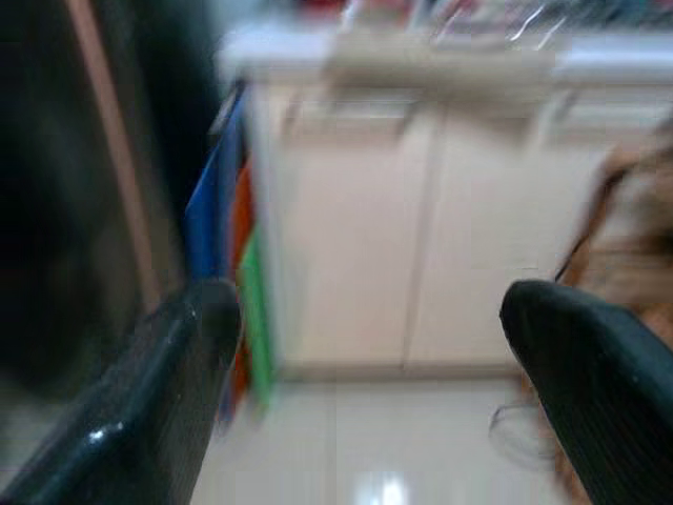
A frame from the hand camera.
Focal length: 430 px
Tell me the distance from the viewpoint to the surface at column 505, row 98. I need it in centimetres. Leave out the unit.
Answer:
63.3
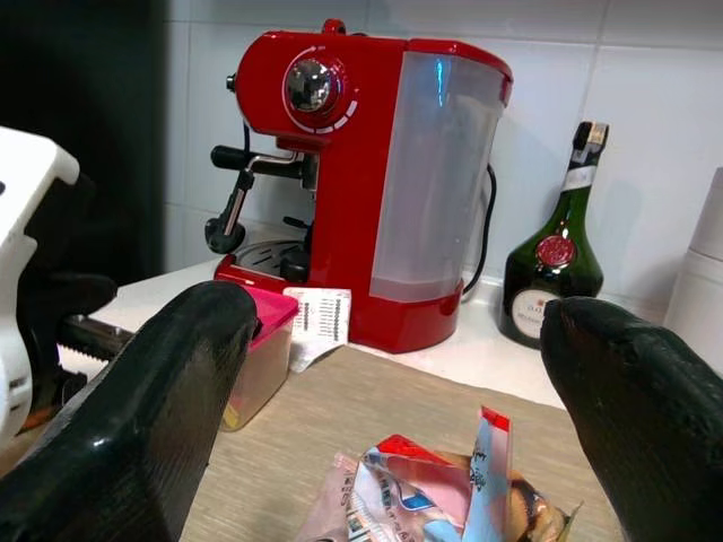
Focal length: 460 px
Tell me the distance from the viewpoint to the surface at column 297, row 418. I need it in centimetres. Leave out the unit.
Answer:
31.0
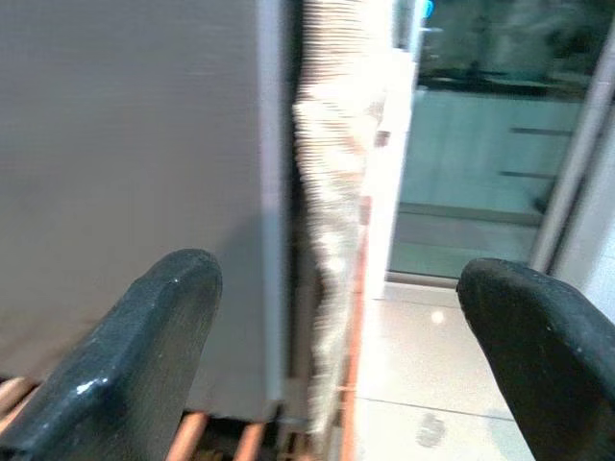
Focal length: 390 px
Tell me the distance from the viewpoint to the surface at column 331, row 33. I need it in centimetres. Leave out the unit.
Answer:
18.7
